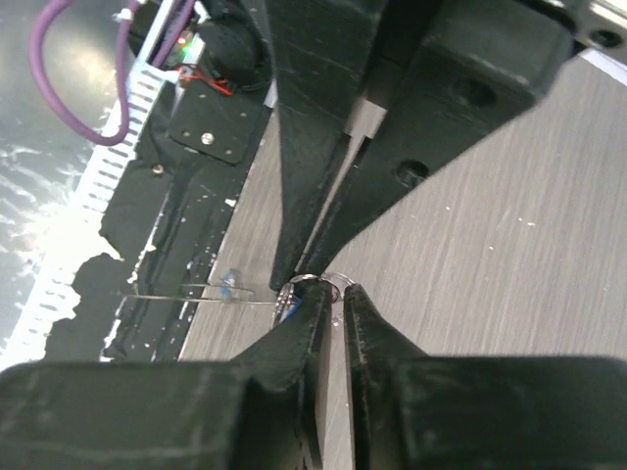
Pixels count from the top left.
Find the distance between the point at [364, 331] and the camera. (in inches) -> 3.8 inches.
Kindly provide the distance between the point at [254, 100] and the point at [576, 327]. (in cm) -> 47.1 centimeters.
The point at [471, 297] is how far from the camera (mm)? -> 472 millimeters.
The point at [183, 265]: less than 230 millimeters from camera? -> No.
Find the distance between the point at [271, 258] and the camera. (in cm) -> 41.7 centimeters.
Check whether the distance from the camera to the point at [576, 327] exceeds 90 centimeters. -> No.
